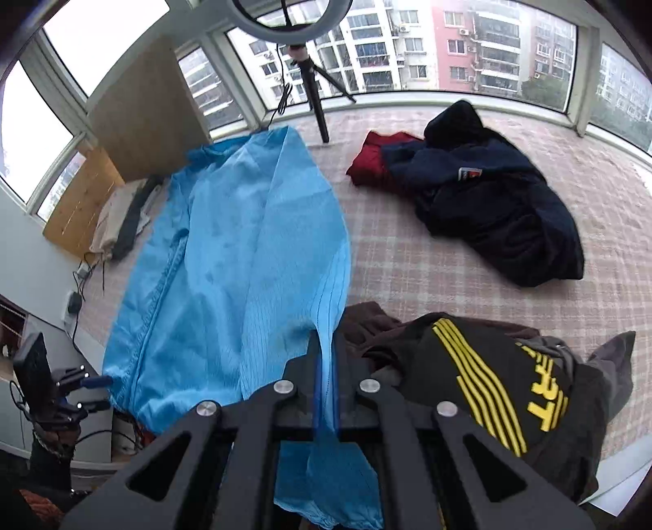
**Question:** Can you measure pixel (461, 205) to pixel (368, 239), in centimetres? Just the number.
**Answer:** 12.9

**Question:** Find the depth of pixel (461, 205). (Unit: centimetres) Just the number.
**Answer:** 25.9

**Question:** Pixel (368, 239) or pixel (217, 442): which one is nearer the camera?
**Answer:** pixel (217, 442)

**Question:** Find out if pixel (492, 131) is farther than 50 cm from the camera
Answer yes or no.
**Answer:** No

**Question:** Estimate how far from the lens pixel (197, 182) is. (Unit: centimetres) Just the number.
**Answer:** 49.9

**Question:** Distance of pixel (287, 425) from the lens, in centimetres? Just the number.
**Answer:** 6.2

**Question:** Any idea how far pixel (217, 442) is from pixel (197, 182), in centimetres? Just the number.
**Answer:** 58.2

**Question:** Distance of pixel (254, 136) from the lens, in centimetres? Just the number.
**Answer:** 50.7

